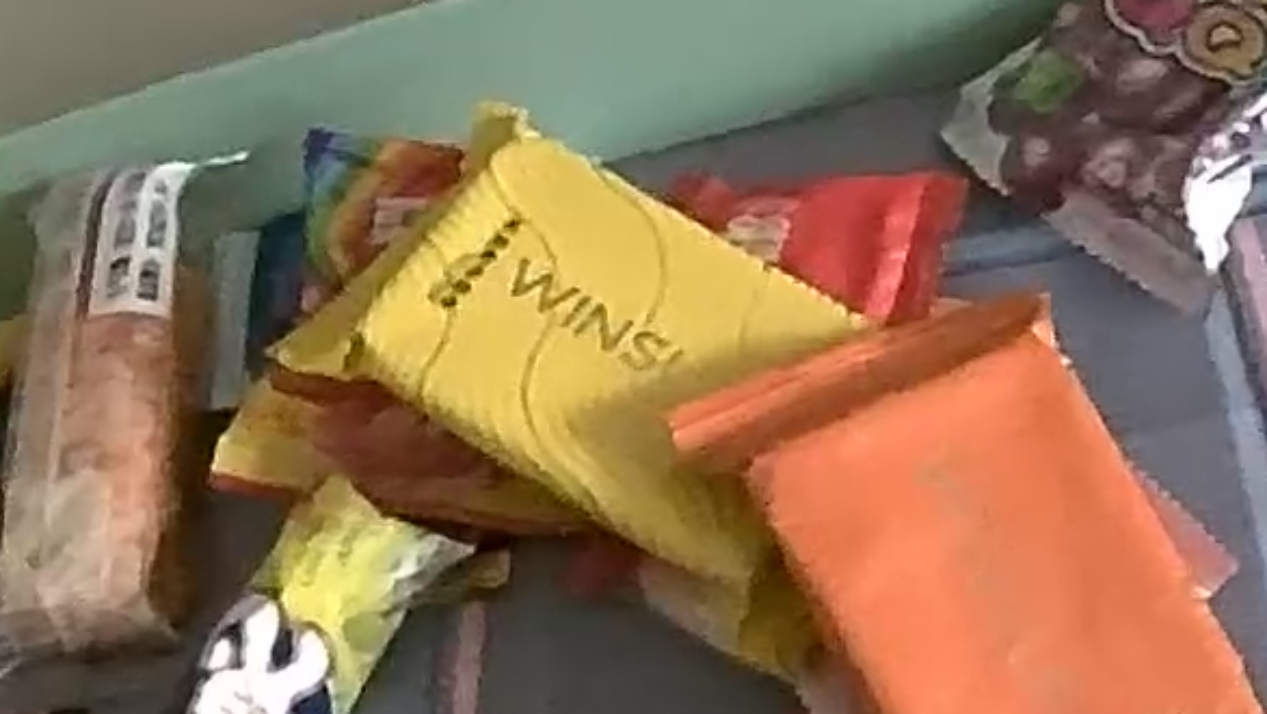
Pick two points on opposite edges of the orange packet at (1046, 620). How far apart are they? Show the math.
Physical span ≈ 5.6 cm
Endpoints: (870, 712), (1180, 552)
Span in the image = √((1180 − 870)² + (712 − 552)²) = 349 px
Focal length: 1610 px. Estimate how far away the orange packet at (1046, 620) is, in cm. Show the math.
Distance from the camera = focal length × physical span / span in the image = 1610 × 5.6 / 349 = 25.8 cm
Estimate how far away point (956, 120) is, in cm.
35.9
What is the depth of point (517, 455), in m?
0.276
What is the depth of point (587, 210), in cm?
29.7
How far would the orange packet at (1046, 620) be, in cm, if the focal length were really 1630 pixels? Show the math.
Distance from the camera = focal length × physical span / span in the image = 1630 × 5.6 / 349 = 26.2 cm
